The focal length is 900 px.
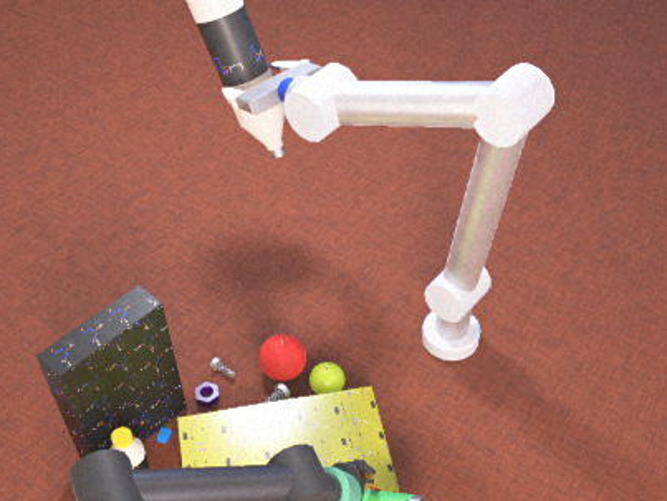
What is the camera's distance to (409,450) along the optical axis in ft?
4.990

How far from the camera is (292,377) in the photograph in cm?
159.8

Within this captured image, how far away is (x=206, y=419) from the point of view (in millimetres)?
1504

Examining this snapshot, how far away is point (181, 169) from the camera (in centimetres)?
202.3

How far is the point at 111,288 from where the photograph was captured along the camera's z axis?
1782 millimetres

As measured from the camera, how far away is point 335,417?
4.934 ft

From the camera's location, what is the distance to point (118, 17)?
7.969ft

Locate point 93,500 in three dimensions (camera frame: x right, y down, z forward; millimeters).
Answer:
(-260, 271, 973)

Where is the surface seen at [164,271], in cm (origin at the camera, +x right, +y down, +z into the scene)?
(-33.3, 4.5, 181.2)

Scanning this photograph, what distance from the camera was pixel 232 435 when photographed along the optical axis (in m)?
1.481

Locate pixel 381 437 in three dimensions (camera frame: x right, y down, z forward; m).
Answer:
(0.079, 0.311, 1.476)

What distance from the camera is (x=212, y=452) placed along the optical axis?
4.789 feet
